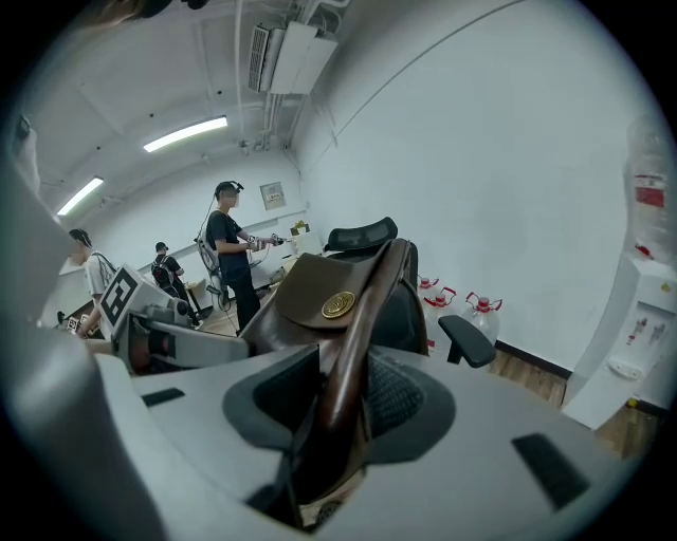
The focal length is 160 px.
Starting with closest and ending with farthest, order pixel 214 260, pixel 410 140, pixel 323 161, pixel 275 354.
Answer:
pixel 275 354
pixel 410 140
pixel 214 260
pixel 323 161

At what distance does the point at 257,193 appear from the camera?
10.288ft

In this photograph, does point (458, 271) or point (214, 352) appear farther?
point (458, 271)

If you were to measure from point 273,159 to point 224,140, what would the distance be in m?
1.17

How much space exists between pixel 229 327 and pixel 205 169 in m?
3.25

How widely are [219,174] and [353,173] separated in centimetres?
304.0

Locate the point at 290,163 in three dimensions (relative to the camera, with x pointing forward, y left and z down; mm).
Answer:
(3262, 1118, -2483)

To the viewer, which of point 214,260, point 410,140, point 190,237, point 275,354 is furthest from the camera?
point 190,237

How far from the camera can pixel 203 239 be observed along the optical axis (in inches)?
48.21

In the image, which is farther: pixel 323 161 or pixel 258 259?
pixel 258 259

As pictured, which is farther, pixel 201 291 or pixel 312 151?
pixel 201 291

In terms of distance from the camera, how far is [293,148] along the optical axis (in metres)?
3.07

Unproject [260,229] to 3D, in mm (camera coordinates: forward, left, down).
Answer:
(3323, 1735, -874)

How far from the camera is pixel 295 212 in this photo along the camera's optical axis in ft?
11.66

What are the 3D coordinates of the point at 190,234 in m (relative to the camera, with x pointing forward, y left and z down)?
(2.615, 3.104, -0.732)

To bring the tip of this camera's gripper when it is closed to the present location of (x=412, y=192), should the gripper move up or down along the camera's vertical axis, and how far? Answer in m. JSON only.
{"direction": "up", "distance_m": 0.638}

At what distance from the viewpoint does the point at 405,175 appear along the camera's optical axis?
3.566 feet

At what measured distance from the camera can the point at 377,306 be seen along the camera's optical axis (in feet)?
0.33

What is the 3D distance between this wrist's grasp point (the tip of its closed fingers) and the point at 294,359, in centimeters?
3.0

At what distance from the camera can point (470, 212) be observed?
0.76 meters

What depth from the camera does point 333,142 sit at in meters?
1.77

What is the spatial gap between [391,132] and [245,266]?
171.6 centimetres

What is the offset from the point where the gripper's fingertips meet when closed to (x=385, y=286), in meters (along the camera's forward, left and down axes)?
(0.000, -0.040, -0.040)

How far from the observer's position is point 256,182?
10.062 feet

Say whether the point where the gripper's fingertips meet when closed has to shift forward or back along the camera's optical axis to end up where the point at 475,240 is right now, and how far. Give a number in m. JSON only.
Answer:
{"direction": "forward", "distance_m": 0.671}

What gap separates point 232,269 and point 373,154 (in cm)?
167.2

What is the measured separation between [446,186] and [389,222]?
0.54m
